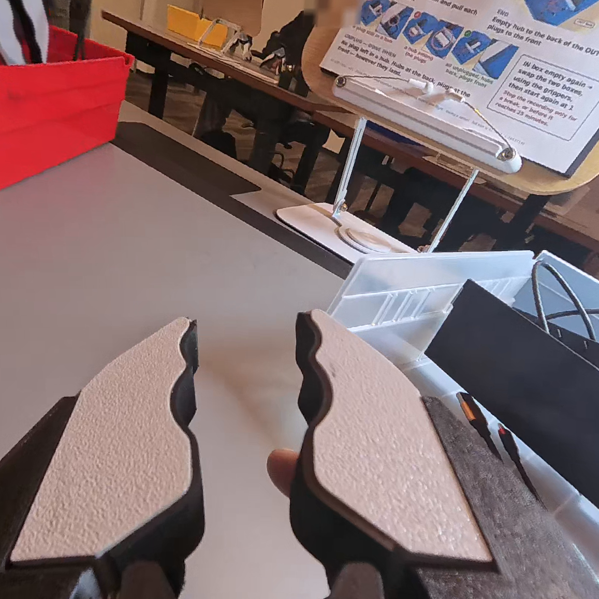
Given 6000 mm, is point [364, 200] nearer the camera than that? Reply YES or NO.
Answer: YES
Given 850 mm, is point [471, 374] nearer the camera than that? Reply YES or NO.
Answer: YES
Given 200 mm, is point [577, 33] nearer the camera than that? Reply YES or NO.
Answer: NO
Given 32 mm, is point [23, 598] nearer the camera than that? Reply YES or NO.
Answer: NO
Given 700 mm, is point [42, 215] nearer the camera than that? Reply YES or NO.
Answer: YES
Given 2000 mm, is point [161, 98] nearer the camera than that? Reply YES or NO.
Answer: NO
